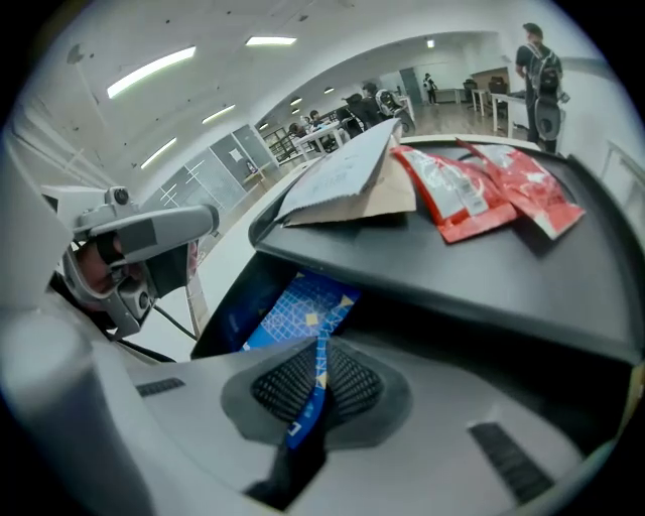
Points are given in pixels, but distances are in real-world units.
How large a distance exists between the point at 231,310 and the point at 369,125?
2732 mm

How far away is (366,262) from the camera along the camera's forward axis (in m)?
0.061

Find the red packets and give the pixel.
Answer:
(486, 186)

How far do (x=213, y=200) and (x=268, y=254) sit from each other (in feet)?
17.945

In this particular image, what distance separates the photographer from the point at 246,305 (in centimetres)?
11.8

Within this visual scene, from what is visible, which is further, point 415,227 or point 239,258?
point 239,258

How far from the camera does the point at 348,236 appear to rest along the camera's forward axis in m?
0.075

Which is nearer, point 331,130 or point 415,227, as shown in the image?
point 415,227

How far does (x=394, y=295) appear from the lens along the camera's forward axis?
0.052 metres

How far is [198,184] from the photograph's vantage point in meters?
3.562

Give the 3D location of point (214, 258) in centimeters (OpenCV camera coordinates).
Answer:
(-31.5, -0.9, 38.5)

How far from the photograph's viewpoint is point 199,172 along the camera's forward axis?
3477 mm

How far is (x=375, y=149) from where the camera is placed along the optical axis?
0.232ft

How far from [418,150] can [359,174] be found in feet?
0.292

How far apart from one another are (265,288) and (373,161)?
0.121m

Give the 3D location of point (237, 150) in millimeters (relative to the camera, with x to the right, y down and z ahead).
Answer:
(-2778, -3578, 3883)

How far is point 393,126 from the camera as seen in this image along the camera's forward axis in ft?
0.252

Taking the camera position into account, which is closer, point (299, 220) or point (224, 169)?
point (299, 220)
